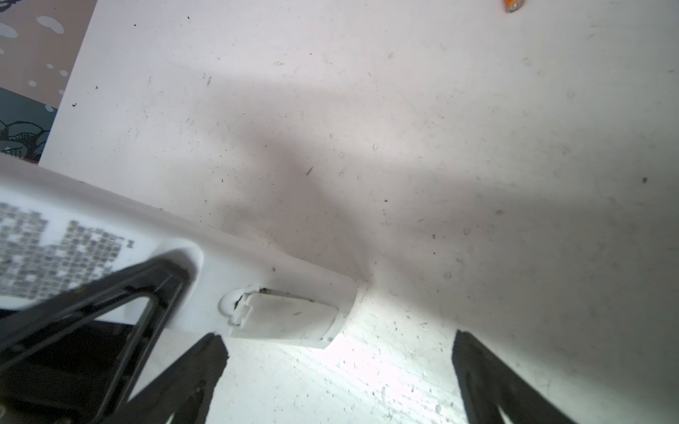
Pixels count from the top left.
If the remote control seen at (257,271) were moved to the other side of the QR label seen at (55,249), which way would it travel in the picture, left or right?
left
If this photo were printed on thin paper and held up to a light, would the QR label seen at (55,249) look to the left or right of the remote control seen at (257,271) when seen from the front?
left
